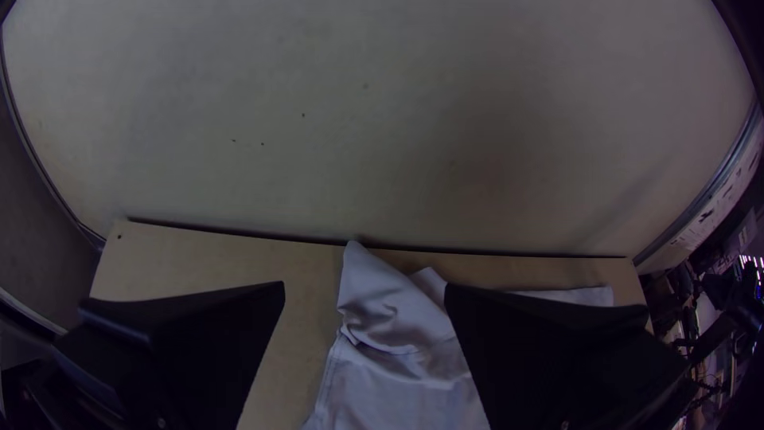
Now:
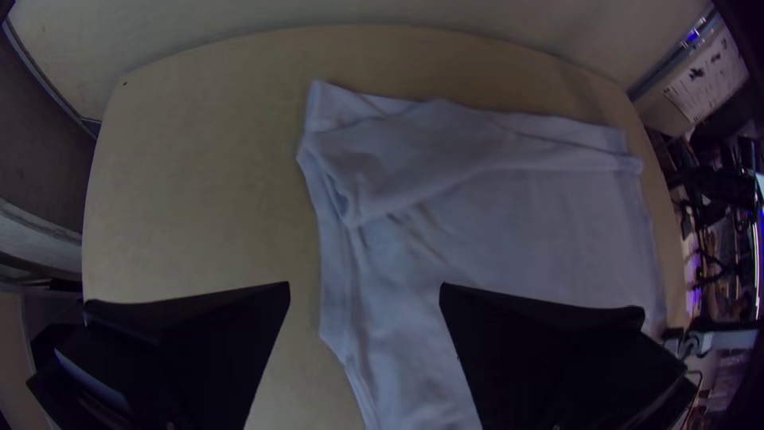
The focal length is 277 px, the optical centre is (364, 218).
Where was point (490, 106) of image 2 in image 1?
hidden
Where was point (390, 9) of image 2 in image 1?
[416, 229]
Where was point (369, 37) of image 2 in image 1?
[387, 264]
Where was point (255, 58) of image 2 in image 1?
[258, 275]
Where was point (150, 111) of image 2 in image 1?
[145, 296]
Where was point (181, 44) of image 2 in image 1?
[182, 212]
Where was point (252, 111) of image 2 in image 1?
hidden
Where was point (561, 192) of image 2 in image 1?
out of view
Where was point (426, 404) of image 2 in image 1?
out of view
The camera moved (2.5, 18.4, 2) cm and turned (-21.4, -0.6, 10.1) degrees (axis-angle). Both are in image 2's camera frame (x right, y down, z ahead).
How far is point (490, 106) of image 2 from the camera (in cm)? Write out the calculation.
Same point in image 1: hidden, so can't triangulate
Depth by eye ≈ 32.9 cm
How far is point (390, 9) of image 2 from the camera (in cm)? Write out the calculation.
Same point in image 1: (416, 229)
Lens distortion: too large to triangulate
Depth by eye ≈ 32.7 cm
